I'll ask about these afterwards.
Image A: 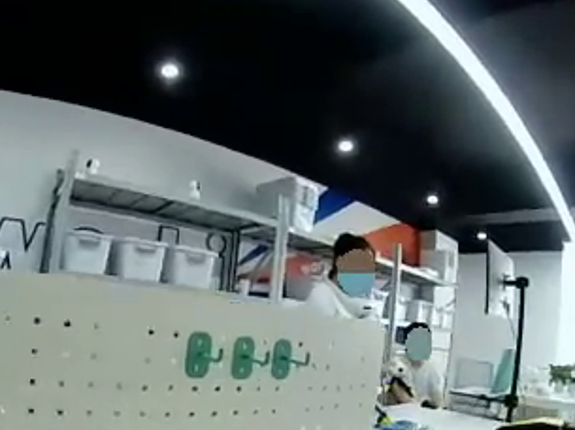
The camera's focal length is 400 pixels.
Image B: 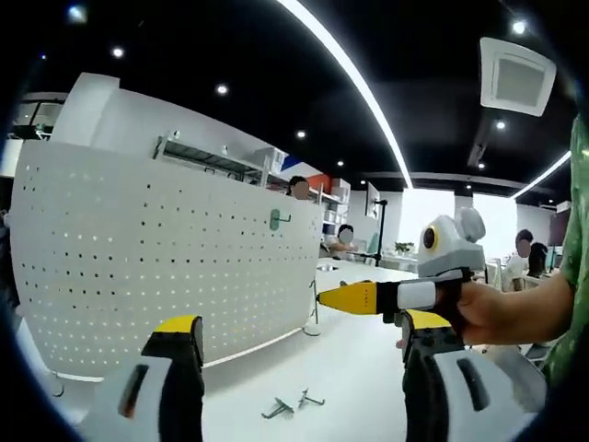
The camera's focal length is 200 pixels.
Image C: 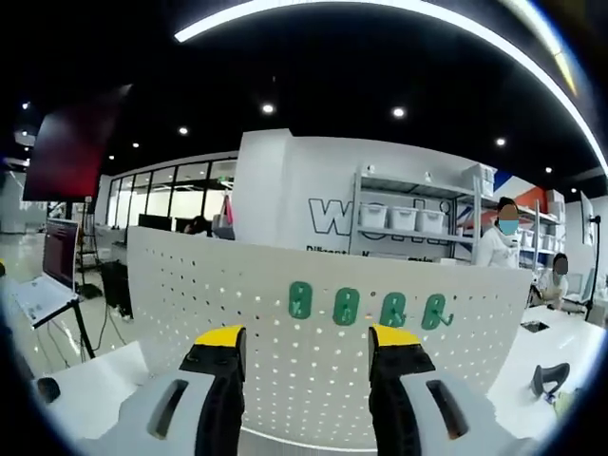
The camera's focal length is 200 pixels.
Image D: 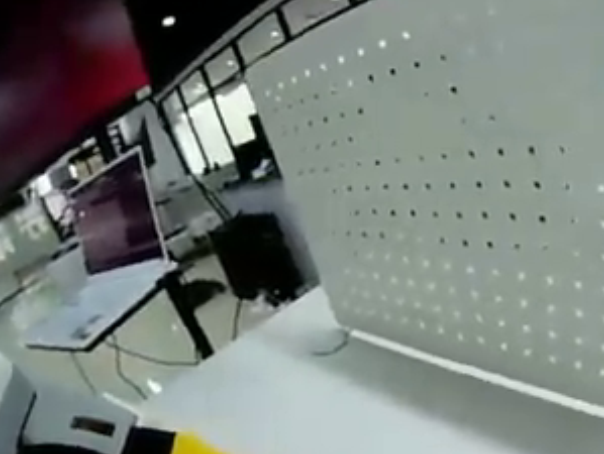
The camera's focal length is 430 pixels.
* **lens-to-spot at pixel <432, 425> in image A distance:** 141cm.
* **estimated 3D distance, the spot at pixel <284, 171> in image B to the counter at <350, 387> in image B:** 397cm.
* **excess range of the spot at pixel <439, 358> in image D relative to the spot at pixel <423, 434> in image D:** 9cm.
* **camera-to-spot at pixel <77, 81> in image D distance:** 64cm.
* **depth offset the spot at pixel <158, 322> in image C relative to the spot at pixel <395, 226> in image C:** -169cm.
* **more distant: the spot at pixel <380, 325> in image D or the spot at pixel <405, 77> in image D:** The spot at pixel <380, 325> in image D.
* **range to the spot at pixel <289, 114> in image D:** 47cm.
